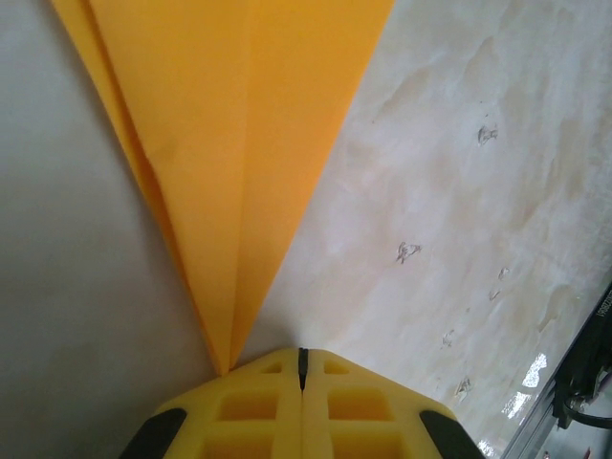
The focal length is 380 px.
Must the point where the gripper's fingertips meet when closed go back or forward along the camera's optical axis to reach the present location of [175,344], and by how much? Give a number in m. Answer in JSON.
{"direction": "back", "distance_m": 0.021}

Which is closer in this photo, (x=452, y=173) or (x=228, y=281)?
(x=228, y=281)

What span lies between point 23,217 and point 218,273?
0.111 feet

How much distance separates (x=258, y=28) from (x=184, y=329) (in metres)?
0.059

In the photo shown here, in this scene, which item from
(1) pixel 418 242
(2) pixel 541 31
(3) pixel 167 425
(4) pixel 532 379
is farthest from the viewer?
(4) pixel 532 379

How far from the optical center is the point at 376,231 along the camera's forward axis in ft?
0.342

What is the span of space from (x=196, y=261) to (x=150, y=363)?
0.021 m

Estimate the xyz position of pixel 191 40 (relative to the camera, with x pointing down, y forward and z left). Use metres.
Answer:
(-0.031, 0.061, 0.018)

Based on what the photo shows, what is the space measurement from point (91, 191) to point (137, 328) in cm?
2.6

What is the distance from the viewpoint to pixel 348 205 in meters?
0.095

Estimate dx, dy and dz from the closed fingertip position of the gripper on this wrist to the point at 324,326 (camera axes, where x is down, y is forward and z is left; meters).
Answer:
(-0.009, 0.006, -0.006)

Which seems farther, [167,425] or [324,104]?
[324,104]

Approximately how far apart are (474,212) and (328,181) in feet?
0.255

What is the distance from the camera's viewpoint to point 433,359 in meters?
0.145

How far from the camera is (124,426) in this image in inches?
2.76

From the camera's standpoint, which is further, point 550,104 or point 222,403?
point 550,104

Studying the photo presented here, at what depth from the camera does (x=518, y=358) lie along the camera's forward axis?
21.6 centimetres

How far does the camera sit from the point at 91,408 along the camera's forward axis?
2.56 inches

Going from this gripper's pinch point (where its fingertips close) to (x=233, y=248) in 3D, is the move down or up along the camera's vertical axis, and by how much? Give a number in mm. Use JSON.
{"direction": "up", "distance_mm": 31}

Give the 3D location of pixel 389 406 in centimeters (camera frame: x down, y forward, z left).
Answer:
(3.0, 6.5, -1.6)

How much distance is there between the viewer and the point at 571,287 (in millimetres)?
254

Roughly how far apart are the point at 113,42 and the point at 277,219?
44 millimetres

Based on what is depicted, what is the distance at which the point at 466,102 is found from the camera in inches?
4.67

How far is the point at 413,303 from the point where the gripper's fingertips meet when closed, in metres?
0.051

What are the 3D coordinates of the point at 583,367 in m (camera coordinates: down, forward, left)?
(0.112, 0.308, -0.235)

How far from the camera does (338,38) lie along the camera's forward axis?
81 millimetres

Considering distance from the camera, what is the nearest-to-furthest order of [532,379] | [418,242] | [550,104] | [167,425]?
[167,425]
[418,242]
[550,104]
[532,379]
